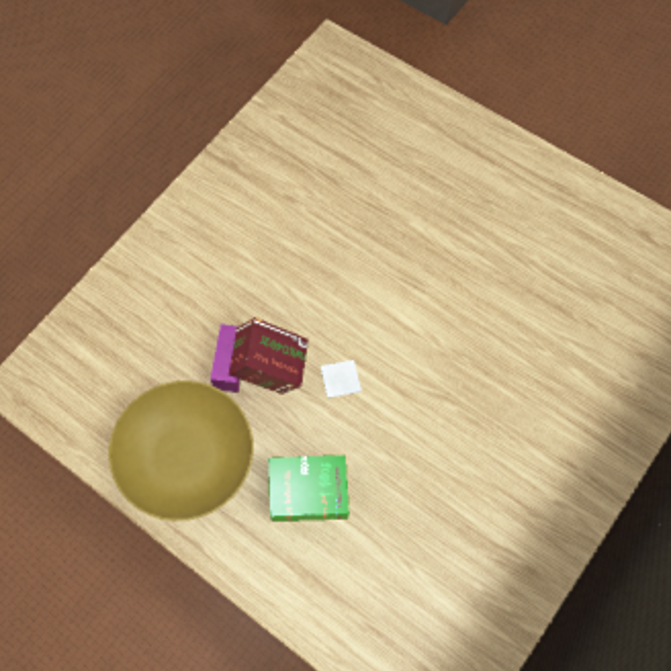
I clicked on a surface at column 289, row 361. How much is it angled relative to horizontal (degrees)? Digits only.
34

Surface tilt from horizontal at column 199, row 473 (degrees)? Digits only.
1

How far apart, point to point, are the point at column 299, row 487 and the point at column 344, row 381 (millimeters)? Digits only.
168

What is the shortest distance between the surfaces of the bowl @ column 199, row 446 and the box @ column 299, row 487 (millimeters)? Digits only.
19

